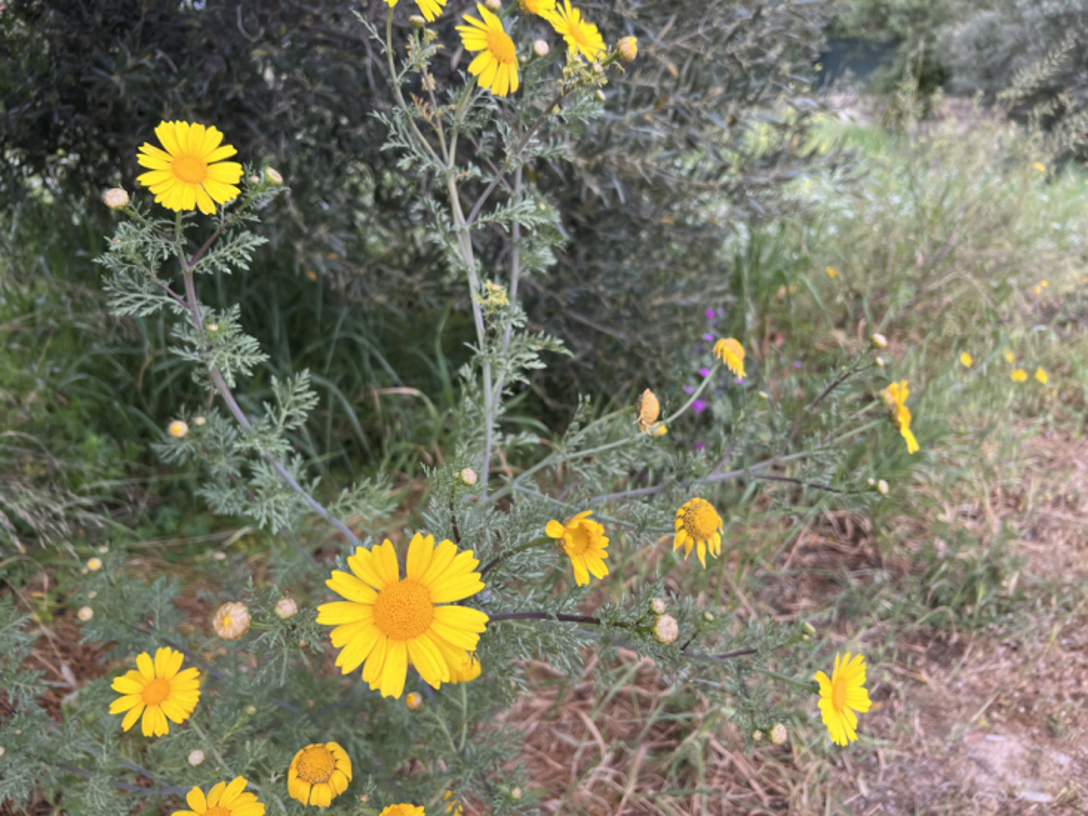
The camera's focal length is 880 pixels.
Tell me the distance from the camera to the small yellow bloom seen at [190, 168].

~40.1 cm

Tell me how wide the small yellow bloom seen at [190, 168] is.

~4.8 cm

